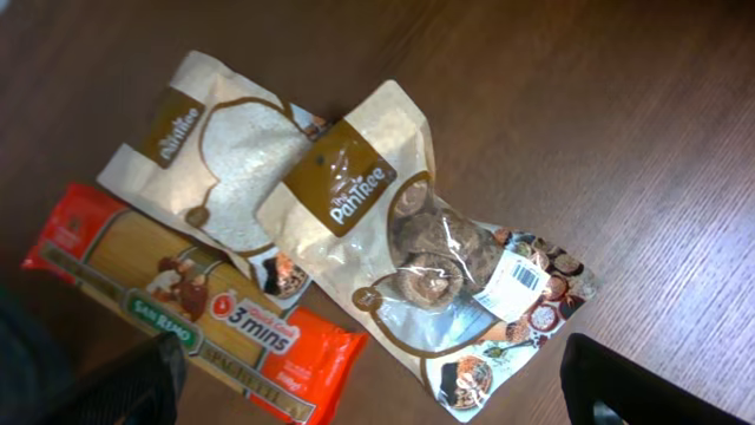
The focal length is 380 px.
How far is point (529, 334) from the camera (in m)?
0.288
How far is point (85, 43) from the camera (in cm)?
40.3
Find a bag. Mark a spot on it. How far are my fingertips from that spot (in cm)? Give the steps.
Where the fingertips would meet: pixel (373, 352), depth ≈ 9.5 cm
Bag: pixel (457, 287), depth ≈ 28.7 cm
Ahead = object depth - fingertip depth = 28.7 - 9.5 = 19.2 cm
Right of the fingertips ≈ 6.2 cm
Down from the fingertips ≈ 2.2 cm
Straight-line distance = √(ahead² + right² + down²) = √(19.2² + 6.2² + 2.2²) = 20.3 cm
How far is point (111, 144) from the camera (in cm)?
38.0
